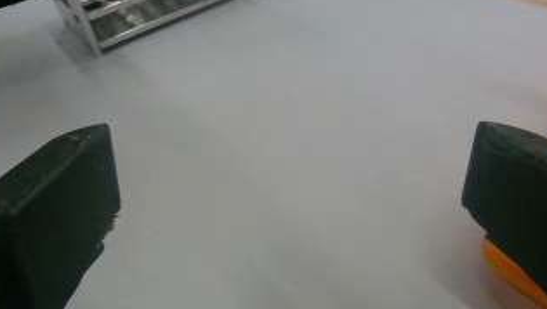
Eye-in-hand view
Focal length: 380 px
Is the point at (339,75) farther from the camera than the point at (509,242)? Yes.
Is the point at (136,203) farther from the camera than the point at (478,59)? No.
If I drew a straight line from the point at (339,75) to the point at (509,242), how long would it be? 24.6 cm.
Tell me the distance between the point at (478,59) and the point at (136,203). 28.8 cm.
